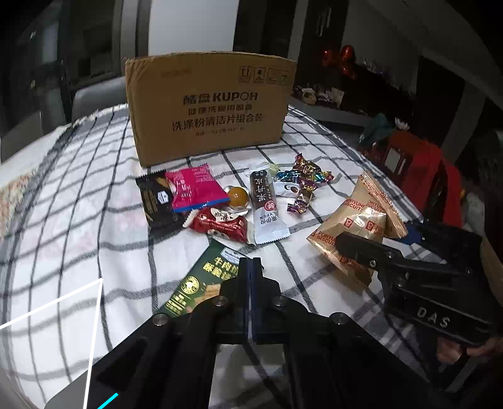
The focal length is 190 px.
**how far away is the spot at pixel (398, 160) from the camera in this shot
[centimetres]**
About 46.0 cm.

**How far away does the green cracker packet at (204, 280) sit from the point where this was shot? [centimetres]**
About 14.1 cm.

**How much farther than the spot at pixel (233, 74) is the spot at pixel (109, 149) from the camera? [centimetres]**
About 8.0 cm.

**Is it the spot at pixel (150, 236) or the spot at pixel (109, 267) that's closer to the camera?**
The spot at pixel (109, 267).

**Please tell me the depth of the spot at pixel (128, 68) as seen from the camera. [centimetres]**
About 13.3 cm.

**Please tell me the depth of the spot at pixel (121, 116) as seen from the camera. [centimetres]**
About 40.4 cm.

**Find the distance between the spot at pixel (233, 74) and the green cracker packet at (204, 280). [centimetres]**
About 23.4 cm.

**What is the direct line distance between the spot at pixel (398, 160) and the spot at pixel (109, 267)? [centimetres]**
About 71.3 cm.

